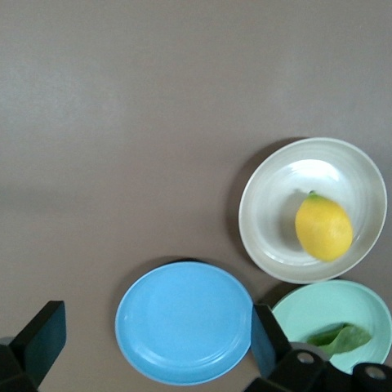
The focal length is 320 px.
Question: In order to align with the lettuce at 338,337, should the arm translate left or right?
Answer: Right.

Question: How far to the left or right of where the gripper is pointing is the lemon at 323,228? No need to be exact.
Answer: Right by 18 centimeters.

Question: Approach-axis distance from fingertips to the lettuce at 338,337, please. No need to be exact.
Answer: 29 centimeters.

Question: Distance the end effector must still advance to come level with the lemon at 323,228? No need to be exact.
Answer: 22 centimeters.

